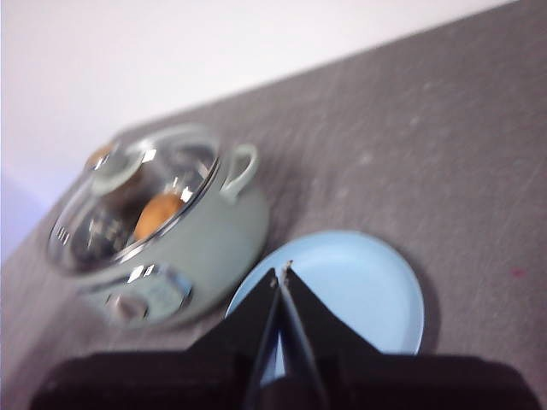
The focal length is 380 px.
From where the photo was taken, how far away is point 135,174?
1.428ft

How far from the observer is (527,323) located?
29.7 cm

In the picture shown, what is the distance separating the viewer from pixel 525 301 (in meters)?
0.308

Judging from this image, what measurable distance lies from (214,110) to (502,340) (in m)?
0.732

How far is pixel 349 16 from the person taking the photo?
2.328 feet

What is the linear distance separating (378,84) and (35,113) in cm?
94.3

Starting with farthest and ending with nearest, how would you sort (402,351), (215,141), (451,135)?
(451,135) > (215,141) > (402,351)

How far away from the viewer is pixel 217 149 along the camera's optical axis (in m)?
0.423

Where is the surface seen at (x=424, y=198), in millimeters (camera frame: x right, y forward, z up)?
(159, 426, 6)

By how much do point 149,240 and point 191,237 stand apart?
3.9 cm

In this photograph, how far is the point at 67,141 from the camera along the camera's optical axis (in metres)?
1.114

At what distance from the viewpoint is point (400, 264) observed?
1.180 feet

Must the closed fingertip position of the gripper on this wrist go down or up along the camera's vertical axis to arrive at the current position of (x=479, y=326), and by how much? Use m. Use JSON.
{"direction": "down", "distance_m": 0.073}

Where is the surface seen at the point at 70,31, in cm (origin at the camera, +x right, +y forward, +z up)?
(-47.5, 87.4, 39.1)

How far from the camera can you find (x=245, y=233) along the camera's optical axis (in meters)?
0.428

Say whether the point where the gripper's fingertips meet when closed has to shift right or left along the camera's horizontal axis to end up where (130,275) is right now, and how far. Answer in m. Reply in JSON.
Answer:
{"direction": "left", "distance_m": 0.142}

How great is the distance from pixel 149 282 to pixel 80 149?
0.928 metres

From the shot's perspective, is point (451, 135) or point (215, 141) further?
point (451, 135)

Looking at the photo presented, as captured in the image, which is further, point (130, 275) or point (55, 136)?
point (55, 136)

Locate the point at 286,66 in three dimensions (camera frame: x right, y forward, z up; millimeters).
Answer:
(13, 818, 292)

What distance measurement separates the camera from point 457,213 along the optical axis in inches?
15.43

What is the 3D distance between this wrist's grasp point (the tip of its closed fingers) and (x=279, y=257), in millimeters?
301

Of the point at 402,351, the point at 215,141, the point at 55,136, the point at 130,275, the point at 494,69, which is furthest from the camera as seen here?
the point at 55,136

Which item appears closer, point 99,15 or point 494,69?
point 494,69

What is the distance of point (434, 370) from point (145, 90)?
1.015 meters

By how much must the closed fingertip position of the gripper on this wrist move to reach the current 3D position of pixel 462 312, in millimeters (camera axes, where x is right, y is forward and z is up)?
(153, 191, -65)

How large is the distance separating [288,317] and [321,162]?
0.467 m
